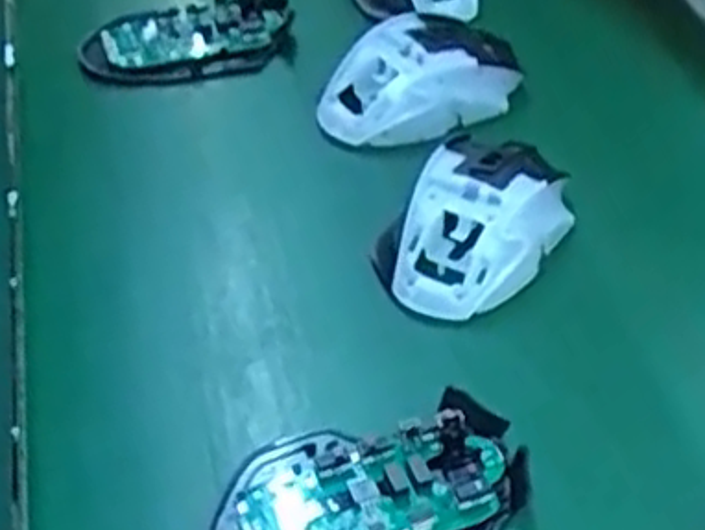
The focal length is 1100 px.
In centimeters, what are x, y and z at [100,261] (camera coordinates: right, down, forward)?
(-11.5, -0.1, 51.7)

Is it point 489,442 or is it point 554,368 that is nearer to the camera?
point 489,442

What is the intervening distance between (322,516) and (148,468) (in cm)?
7.4

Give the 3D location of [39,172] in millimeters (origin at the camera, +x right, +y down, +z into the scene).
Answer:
(-156, -46, 571)

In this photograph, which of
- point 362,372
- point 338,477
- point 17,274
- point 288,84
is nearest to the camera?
point 338,477

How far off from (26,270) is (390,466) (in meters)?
0.206

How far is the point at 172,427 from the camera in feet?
1.421

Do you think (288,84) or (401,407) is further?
(288,84)

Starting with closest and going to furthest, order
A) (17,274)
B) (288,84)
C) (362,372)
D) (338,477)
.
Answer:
1. (338,477)
2. (362,372)
3. (17,274)
4. (288,84)

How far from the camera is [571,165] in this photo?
0.542 m

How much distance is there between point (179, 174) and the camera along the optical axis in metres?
0.552

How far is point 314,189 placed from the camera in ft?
1.753

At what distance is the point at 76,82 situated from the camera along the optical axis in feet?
2.008

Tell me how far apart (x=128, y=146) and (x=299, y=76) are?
4.01 inches

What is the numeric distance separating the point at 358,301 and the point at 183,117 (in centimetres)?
17.2

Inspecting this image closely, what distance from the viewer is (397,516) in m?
0.388

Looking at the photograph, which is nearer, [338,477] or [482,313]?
[338,477]

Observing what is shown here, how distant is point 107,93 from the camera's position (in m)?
0.603

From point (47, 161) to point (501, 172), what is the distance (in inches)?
9.33

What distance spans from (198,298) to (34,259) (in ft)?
0.285

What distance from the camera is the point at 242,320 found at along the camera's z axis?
0.471 meters

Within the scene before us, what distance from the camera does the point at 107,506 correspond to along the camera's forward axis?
409 millimetres

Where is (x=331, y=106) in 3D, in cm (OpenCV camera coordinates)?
(-1.0, -8.1, 57.2)
